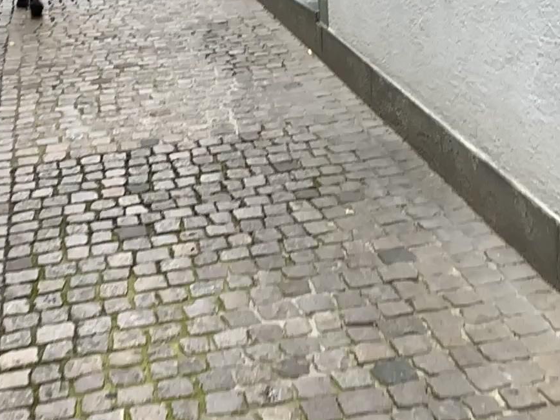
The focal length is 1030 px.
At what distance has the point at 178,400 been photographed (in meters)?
2.48

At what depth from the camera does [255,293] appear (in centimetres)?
297

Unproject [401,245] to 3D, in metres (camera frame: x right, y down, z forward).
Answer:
(0.37, 0.11, 3.20)

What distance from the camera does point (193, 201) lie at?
3668mm

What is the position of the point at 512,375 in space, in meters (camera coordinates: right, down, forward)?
(0.54, 0.39, 2.48)

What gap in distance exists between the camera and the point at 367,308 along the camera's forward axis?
2.83 m

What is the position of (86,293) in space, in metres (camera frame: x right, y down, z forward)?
(-0.57, 0.25, 3.05)

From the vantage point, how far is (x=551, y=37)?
2.71m

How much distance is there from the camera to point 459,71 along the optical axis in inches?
134

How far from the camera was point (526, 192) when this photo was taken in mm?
2972

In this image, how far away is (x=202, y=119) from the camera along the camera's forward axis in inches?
179

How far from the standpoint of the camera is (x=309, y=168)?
3.90 meters
